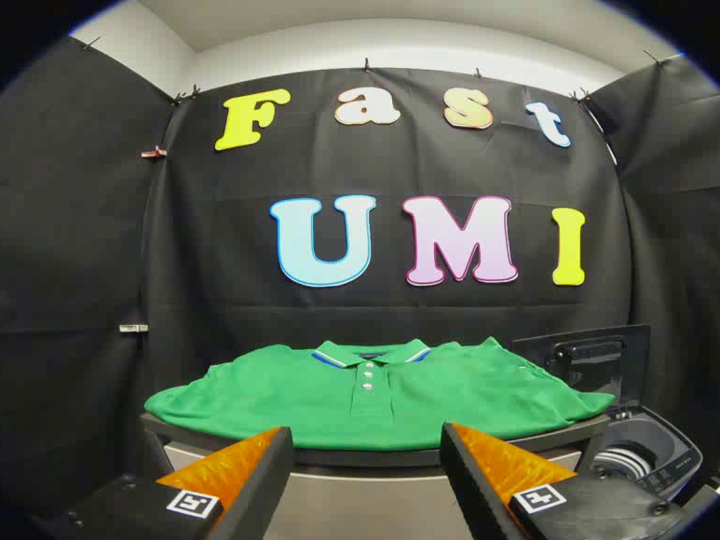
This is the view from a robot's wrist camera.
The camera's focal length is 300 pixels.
Tell me the distance between the camera and the spot at pixel (508,432). -> 16 cm.
Find the depth of the raised table at (369,459). -> 17 cm.
From where the camera is, is the spot at pixel (333,314) the more distant one compared to the green polo shirt at (378,398)? Answer yes or no. -> Yes.
Compare the depth of the spot at pixel (398,430) and the spot at pixel (370,394). Which is farther? -> The spot at pixel (370,394).
Find the distance between the spot at pixel (541,320) and the camera. -> 84 cm.
How far from the camera would you say the spot at pixel (309,419) is? -> 20 cm.
If I'm looking through this camera, how far away is the spot at pixel (562,372)? -> 43 cm.
